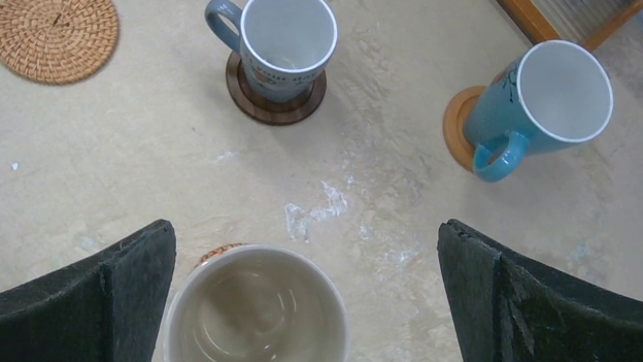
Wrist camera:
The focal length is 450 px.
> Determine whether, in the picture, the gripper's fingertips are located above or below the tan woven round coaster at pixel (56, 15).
Below.
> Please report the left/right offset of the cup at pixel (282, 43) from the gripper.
2.0 cm to the left.
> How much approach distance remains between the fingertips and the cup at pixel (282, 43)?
About 20.8 cm.
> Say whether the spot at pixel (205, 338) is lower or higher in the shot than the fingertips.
Lower.
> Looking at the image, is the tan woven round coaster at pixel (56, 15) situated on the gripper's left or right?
Left.
